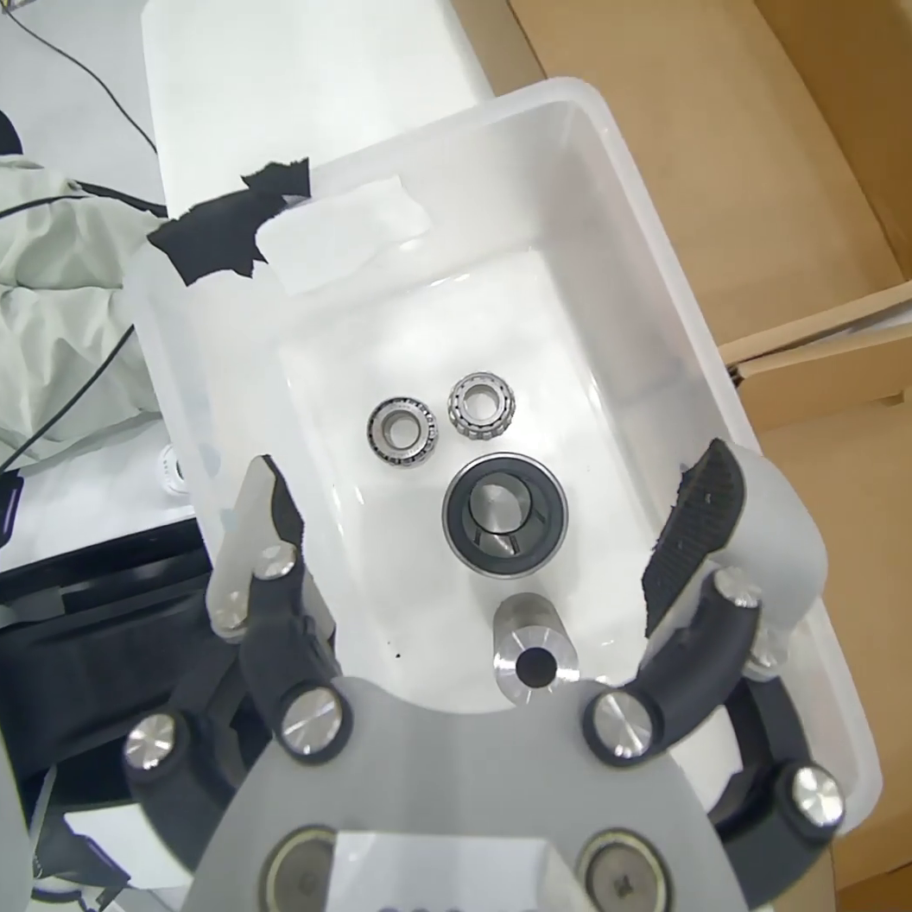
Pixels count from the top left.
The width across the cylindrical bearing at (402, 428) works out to 4 cm.
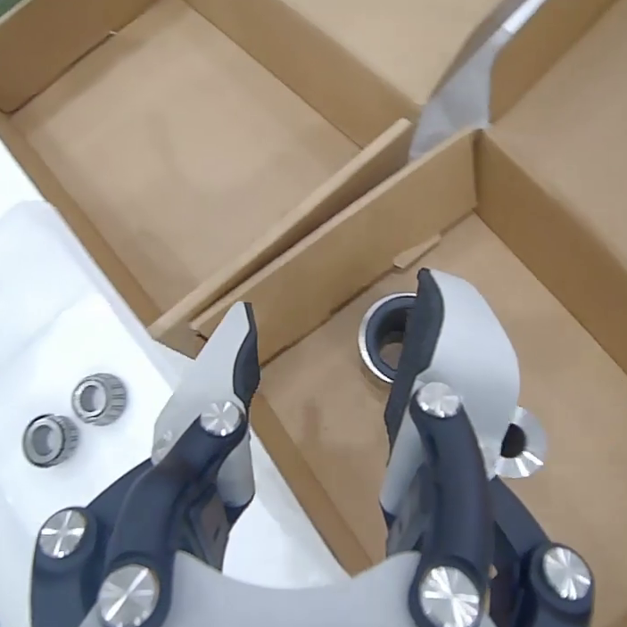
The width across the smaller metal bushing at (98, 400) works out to 4 cm.
